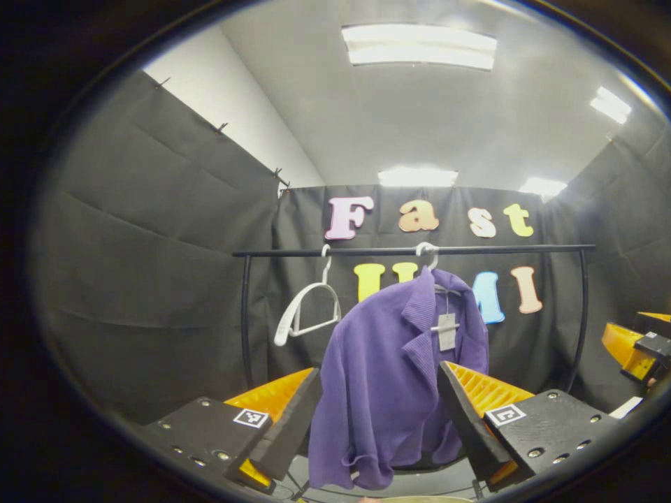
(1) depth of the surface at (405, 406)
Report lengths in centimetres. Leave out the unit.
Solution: 28.1
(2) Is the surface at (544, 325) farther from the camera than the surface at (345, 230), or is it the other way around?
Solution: surface at (345, 230)
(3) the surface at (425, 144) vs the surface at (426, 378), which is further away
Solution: surface at (425, 144)
